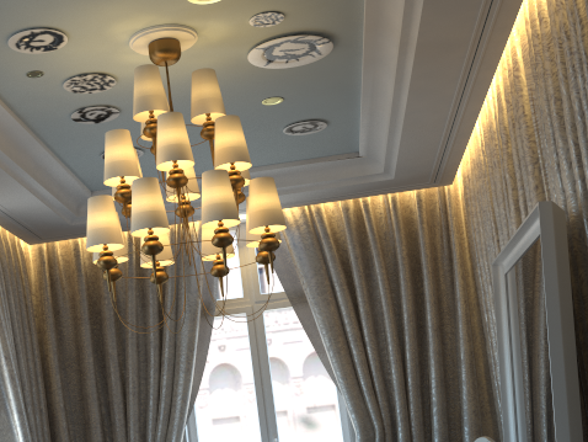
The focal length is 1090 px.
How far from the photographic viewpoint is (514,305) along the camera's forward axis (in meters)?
8.67

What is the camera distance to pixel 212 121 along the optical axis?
25.6 ft

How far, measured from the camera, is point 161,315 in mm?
12663

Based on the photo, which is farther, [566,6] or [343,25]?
[343,25]

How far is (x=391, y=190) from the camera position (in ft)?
40.9

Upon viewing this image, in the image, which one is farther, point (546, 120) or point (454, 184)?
point (454, 184)

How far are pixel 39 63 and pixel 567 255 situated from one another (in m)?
3.99

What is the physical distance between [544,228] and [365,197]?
5.79 metres

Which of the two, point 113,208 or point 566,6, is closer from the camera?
point 566,6

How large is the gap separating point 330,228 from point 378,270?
29.2 inches

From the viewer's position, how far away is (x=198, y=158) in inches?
437

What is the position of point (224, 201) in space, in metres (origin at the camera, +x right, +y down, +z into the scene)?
(-0.45, -0.13, 7.05)

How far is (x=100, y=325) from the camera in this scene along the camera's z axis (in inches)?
499

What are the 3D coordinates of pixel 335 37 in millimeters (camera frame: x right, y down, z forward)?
(302, -1384, 8460)

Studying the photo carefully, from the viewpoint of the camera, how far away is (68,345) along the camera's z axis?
1265 centimetres

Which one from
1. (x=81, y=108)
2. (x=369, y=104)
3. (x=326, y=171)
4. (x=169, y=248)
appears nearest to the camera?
(x=169, y=248)

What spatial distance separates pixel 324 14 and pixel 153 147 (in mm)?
1586

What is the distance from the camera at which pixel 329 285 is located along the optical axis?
12.4 meters

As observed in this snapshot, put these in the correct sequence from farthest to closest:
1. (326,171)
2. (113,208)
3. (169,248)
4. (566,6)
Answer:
(326,171), (169,248), (113,208), (566,6)

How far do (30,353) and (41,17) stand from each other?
18.1ft

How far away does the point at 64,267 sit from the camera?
12848mm

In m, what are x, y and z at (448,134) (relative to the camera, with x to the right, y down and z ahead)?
(1.44, -0.80, 10.58)

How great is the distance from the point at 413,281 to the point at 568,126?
5.58 meters
